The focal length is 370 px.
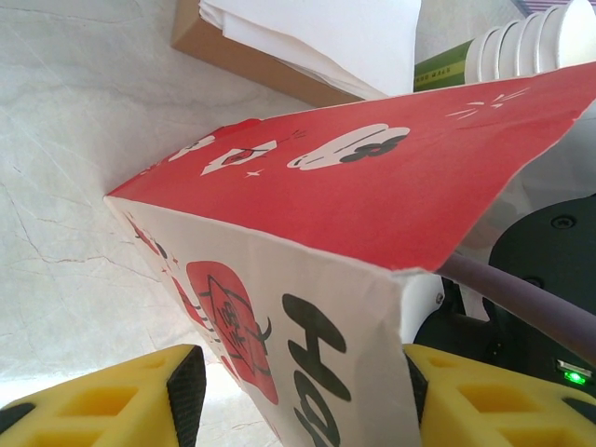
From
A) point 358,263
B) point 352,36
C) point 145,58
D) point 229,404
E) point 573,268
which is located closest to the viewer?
point 358,263

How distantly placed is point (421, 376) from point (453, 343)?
11.3cm

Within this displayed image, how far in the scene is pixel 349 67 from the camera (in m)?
0.296

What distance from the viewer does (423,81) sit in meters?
0.382

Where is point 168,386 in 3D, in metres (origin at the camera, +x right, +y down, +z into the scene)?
(-0.024, 0.031, 0.069)

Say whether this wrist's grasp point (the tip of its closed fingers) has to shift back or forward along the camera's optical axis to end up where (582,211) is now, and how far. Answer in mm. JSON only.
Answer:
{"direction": "forward", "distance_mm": 20}

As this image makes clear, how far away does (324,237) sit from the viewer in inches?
2.54

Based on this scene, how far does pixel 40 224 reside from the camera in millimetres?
239

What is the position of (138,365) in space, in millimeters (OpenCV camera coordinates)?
(-33, 30, 77)

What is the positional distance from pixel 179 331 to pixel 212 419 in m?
0.092

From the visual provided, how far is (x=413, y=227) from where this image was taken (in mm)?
54

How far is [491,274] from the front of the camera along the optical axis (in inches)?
3.74

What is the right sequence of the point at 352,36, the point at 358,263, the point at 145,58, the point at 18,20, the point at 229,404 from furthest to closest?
the point at 229,404 > the point at 352,36 > the point at 145,58 > the point at 18,20 > the point at 358,263

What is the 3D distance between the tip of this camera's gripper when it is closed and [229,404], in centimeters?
27.6

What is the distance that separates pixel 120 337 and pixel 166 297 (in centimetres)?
4.3

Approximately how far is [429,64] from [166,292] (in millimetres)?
343

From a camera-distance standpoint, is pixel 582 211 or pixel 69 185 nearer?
pixel 582 211

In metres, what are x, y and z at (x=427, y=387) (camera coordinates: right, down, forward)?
(0.025, 0.031, 0.068)

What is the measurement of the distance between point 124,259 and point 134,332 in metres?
0.058

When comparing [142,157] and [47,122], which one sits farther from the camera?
[142,157]

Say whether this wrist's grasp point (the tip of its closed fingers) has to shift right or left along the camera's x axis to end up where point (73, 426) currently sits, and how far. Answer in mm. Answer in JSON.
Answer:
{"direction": "left", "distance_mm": 35}

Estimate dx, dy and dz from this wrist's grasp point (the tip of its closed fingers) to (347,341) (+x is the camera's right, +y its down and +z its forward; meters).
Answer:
(0.009, -0.015, -0.029)

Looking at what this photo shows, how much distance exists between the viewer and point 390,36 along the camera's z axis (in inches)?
12.78

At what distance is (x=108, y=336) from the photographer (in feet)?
0.878

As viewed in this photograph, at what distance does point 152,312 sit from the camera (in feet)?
0.934

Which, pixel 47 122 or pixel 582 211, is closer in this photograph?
pixel 582 211
